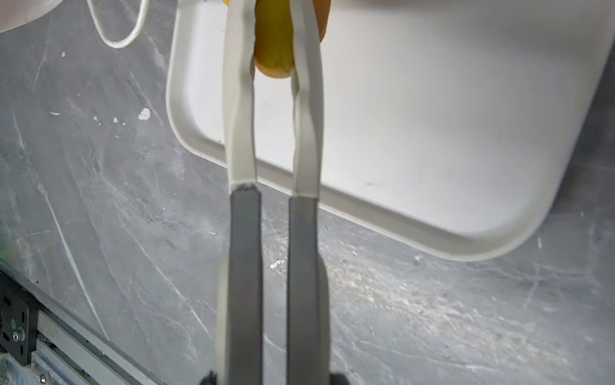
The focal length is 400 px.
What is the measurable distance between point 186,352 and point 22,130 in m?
0.279

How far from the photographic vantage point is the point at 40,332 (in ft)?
1.302

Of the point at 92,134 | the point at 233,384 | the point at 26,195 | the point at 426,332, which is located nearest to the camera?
the point at 233,384

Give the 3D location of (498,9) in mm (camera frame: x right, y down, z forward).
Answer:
(79, -72, 173)

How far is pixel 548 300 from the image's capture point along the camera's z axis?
0.181m

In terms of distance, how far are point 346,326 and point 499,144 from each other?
0.118 metres

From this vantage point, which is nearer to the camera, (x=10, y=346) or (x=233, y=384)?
(x=233, y=384)

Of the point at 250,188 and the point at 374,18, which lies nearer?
the point at 250,188

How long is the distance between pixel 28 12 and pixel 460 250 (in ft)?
1.048

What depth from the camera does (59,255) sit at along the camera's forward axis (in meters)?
0.370

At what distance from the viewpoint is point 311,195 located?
0.089 metres

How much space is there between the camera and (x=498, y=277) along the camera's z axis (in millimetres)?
189

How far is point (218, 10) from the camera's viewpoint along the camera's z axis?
0.796 ft

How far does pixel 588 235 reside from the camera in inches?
6.75

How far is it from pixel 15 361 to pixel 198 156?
35.0 cm

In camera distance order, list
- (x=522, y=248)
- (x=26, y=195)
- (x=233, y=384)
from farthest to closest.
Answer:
(x=26, y=195) > (x=522, y=248) > (x=233, y=384)

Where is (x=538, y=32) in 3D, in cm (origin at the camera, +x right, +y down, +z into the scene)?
(9.2, -6.1, 16.7)

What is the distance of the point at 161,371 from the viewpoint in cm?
31.2

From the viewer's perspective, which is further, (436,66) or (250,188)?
(436,66)

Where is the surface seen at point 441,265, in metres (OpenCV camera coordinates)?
(0.063, 0.032, 0.201)

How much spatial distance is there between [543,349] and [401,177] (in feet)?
0.294

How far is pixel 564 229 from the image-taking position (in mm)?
175

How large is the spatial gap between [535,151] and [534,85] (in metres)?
0.025
